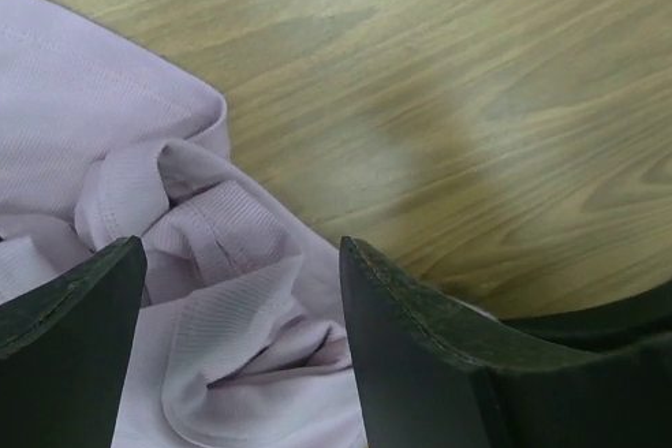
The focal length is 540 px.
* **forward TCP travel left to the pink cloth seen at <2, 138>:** 3.0 in
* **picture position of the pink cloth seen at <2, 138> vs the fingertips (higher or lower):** Higher
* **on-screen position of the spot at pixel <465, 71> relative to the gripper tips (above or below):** Above
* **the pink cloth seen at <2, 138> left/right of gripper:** Left
